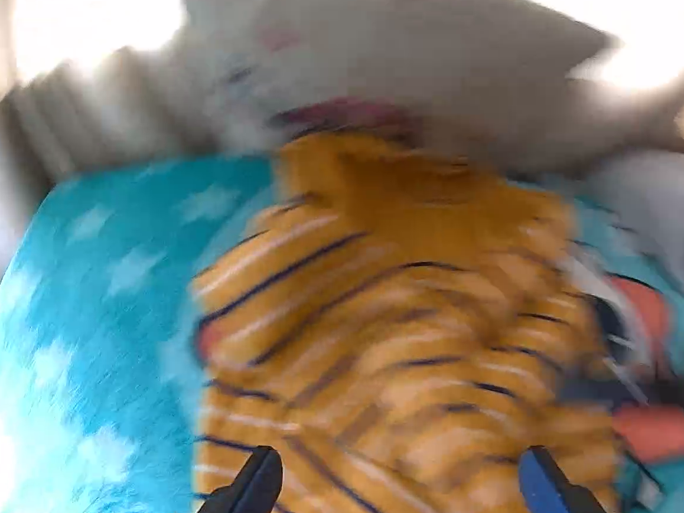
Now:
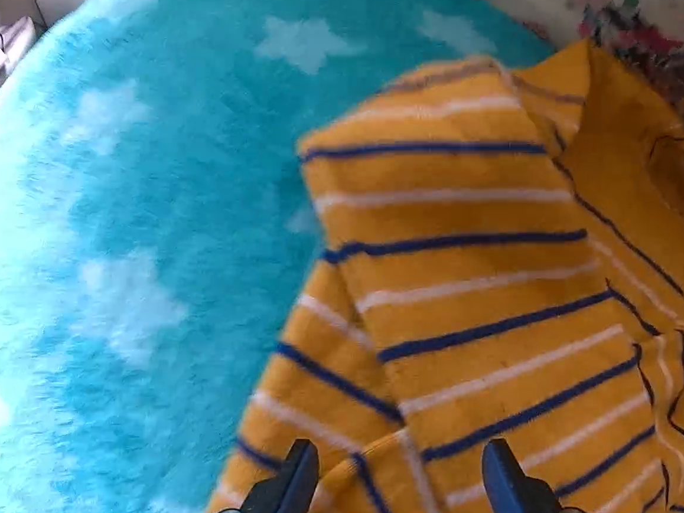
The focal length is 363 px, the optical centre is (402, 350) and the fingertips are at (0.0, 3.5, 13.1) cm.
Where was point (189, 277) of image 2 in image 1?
[132, 426]
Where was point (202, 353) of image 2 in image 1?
[153, 460]
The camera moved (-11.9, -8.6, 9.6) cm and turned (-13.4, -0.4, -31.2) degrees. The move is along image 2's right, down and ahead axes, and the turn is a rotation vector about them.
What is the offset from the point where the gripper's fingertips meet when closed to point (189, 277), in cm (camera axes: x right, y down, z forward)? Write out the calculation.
Match in image 1: (132, 426)
Lens distortion: too large to triangulate
Depth: about 14.8 cm
Right of the camera: about -10.0 cm
Down from the camera: about -3.5 cm
Offset = (right, down, depth) - fingertips = (-10.0, -3.5, 14.8) - (0.0, 3.5, 13.1) = (-10.0, -7.0, 1.7) cm
Between the fingers? no
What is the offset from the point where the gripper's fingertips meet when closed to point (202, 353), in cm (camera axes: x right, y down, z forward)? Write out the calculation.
Match in image 1: (153, 460)
Lens distortion: too large to triangulate
Depth: about 15.0 cm
Right of the camera: about -9.2 cm
Down from the camera: about 0.2 cm
Offset = (right, down, depth) - fingertips = (-9.2, 0.2, 15.0) - (0.0, 3.5, 13.1) = (-9.2, -3.3, 1.9) cm
Between the fingers? no
